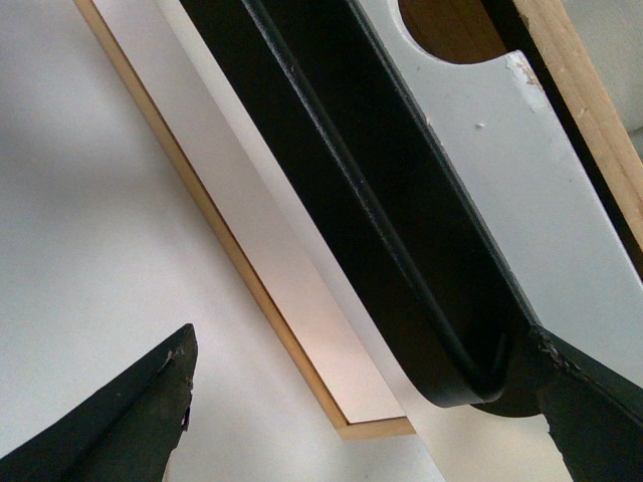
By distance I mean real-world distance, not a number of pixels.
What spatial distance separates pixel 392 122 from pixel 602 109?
6.9cm

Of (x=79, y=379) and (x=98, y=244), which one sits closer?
(x=79, y=379)

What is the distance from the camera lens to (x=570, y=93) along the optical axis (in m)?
0.115

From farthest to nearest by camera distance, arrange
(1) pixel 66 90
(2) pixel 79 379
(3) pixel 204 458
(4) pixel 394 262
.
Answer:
(1) pixel 66 90 → (3) pixel 204 458 → (2) pixel 79 379 → (4) pixel 394 262

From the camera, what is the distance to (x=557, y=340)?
0.088 meters

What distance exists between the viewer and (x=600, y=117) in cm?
11.4

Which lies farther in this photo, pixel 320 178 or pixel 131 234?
pixel 131 234

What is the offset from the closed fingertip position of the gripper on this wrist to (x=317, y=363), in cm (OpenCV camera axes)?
(-1.0, 5.5, 16.4)

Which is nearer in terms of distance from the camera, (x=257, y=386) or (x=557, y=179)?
(x=557, y=179)

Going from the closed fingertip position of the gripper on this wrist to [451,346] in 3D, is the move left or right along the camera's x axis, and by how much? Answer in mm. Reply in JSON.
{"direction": "right", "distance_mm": 23}

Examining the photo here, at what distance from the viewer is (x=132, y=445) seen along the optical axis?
0.239 ft

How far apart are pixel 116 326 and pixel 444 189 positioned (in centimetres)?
17.8

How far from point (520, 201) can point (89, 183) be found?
0.216m

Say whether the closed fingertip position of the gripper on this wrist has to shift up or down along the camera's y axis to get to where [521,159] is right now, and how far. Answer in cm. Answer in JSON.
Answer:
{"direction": "up", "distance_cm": 4.4}

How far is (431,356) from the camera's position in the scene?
0.097 m

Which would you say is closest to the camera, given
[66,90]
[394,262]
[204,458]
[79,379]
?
[394,262]

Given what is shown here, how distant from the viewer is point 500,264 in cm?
9.5

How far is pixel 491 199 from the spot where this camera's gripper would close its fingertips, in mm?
50

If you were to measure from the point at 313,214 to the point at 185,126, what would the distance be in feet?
0.588

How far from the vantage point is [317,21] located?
0.091 meters

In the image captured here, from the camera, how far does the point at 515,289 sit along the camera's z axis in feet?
0.316

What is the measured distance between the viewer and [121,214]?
225 millimetres

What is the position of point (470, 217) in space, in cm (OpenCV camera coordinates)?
(3.5, -0.7, 9.3)

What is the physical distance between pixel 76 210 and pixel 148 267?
47mm

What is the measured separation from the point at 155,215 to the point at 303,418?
15.8cm

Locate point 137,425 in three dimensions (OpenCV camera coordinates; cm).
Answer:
(-3.5, 3.4, 7.4)

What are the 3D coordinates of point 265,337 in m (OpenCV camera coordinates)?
(-0.037, 0.060, 0.261)
